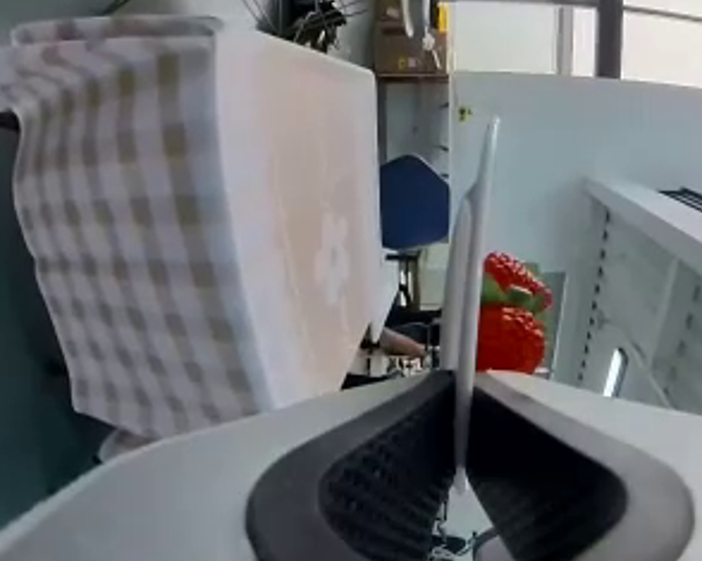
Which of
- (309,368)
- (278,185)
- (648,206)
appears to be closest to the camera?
(278,185)

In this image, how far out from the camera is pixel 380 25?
2.821 m

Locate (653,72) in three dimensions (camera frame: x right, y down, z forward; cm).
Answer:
(355.4, -242.3, 280.7)

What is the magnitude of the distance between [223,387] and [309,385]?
0.151 meters

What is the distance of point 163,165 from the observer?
0.376m

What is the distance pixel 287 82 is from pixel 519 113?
3.741 meters

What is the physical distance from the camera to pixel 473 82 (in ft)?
10.834

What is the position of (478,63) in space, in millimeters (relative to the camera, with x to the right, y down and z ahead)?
(1389, -2519, 3474)

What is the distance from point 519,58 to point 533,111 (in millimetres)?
753

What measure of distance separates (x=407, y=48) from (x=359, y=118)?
9.016 ft

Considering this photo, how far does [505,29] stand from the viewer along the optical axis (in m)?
3.207

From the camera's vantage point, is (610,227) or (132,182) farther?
(610,227)

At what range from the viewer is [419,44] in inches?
109.58

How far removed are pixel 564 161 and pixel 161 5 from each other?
3.917 m

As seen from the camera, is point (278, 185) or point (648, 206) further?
point (648, 206)

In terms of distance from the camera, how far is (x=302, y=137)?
51.9 cm

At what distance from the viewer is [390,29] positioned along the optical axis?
9.237 ft

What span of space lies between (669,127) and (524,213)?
209.9 cm

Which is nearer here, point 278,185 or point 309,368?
point 278,185

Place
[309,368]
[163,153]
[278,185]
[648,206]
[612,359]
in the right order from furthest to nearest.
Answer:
[612,359]
[648,206]
[309,368]
[278,185]
[163,153]

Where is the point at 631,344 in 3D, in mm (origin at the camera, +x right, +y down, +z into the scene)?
(2652, 778, 2867)

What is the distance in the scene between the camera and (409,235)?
1.562 metres

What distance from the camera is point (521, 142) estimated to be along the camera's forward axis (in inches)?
134.98
